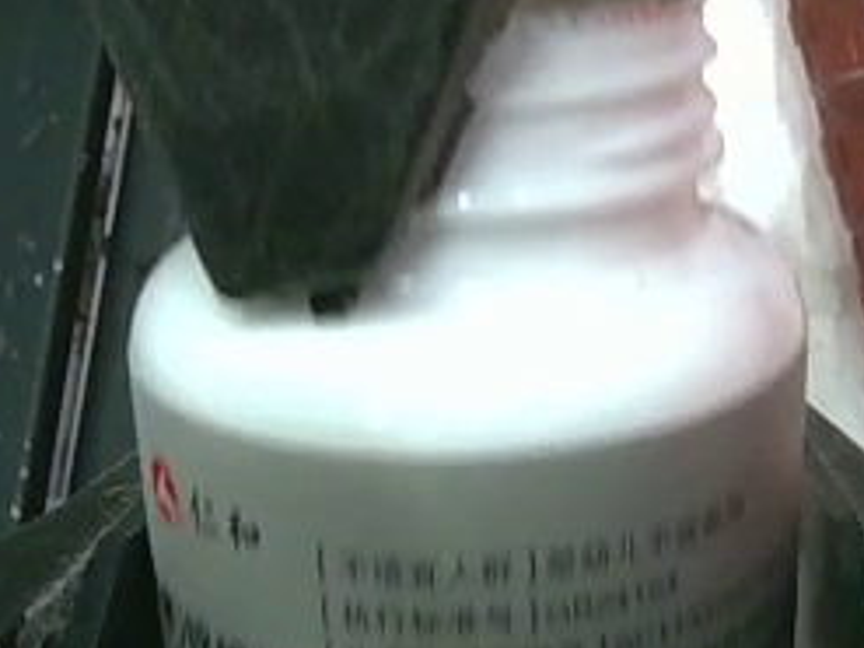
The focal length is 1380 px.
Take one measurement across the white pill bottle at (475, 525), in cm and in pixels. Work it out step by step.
True size ≈ 4.6 cm
Edge pixels: (148, 525), (795, 525)
Size in pixels = 795 - 148 = 647 px
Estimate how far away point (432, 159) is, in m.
0.081
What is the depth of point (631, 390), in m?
0.085
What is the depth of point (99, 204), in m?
0.326
